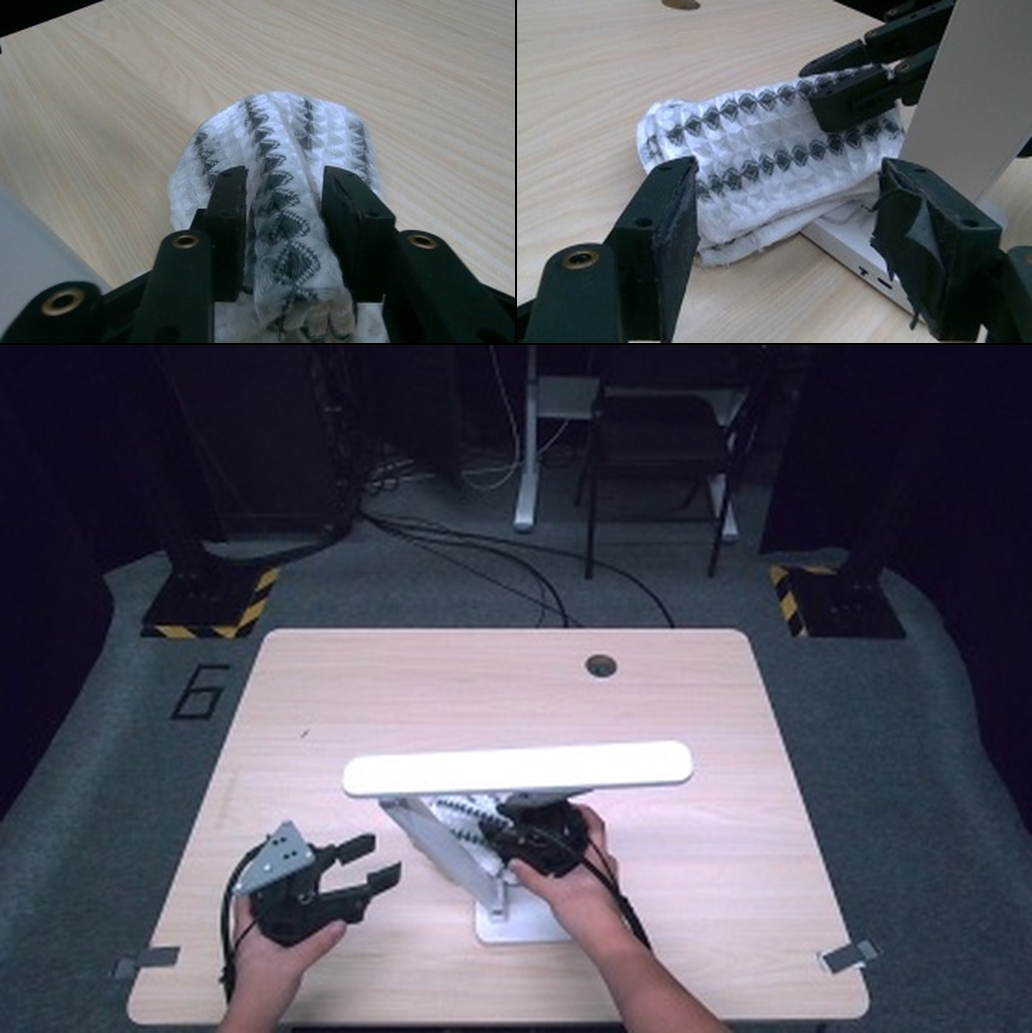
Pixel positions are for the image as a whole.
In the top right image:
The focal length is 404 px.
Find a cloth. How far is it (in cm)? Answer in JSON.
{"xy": [761, 153], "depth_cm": 20.9}
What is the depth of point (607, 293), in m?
0.060
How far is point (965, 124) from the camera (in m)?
0.149
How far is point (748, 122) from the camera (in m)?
0.208
